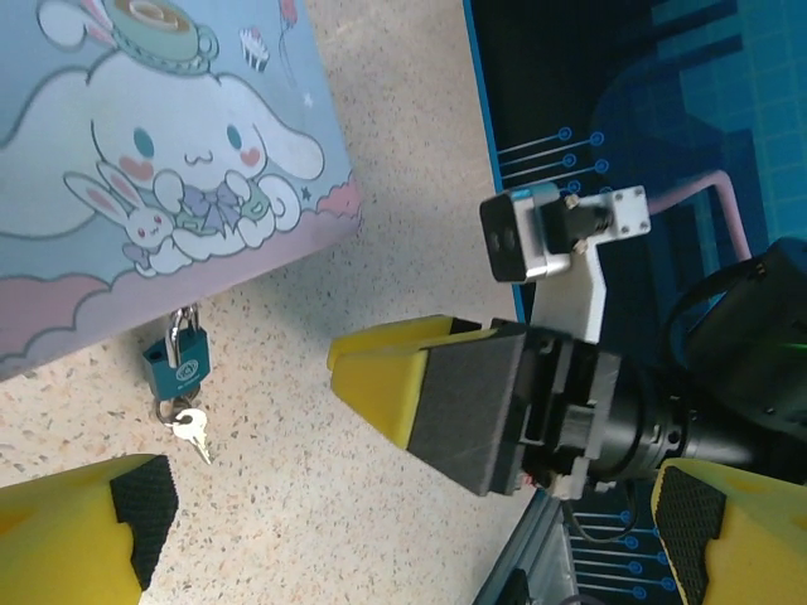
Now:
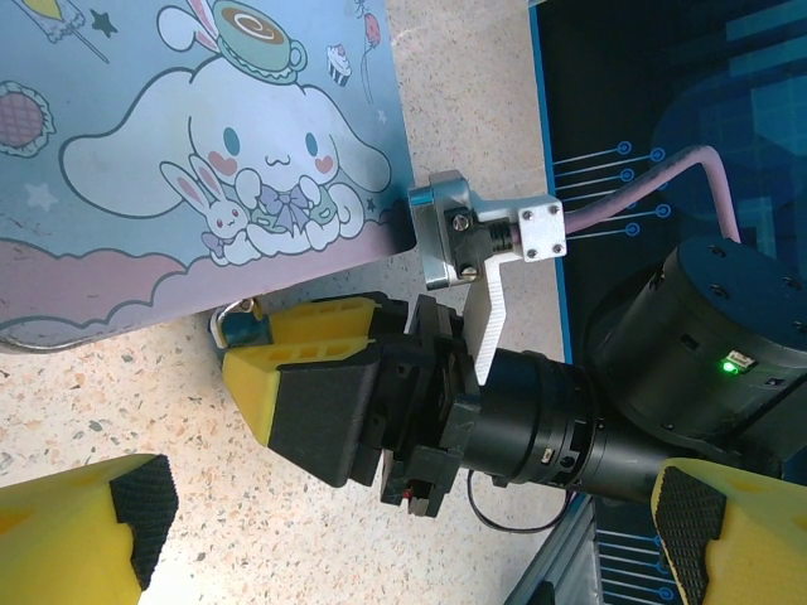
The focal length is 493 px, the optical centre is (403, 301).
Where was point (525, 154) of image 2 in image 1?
[468, 143]
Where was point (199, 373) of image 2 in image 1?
[121, 385]
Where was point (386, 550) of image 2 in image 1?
[347, 555]
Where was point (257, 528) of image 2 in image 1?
[200, 547]
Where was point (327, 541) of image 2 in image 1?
[281, 552]
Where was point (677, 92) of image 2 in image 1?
[611, 76]
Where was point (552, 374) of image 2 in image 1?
moved
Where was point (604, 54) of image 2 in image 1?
[539, 42]
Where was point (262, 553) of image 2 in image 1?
[208, 574]
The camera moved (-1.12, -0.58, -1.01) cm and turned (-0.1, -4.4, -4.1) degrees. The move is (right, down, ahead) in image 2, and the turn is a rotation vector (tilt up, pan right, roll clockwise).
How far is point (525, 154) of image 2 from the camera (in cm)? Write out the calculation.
In image 1: (468, 143)
Lens distortion: small
Without the rotation = (468, 143) rotated by (0.1, 4.4, 4.1) degrees = (518, 146)
Shift in y = 146 - 154 = -8 px, too small to triangulate
Depth ~ 58.7 cm
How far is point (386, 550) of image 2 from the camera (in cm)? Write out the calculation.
In image 1: (347, 555)
Lens distortion: small
Without the rotation = (347, 555) rotated by (0.1, 4.4, 4.1) degrees = (367, 549)
Shift in x = 367 - 386 = -19 px
Pixels from centre = 367 - 403 = -36 px
Depth = (focal length * move right - pixels from centre * move ahead) / shift = (493 * (-1.12) - (-36) * (-1.01)) / (-19) = (-552.16 - 36.36) / (-19) = -588.52 / (-19) = 31.0 cm
